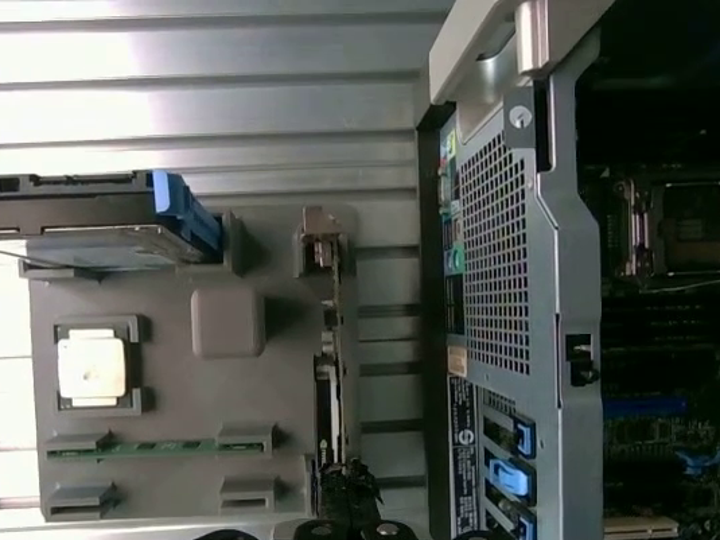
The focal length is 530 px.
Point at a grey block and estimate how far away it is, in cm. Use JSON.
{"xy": [228, 313], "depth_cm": 21.7}
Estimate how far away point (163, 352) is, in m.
0.354
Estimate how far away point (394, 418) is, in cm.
36.6
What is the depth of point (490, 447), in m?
0.327
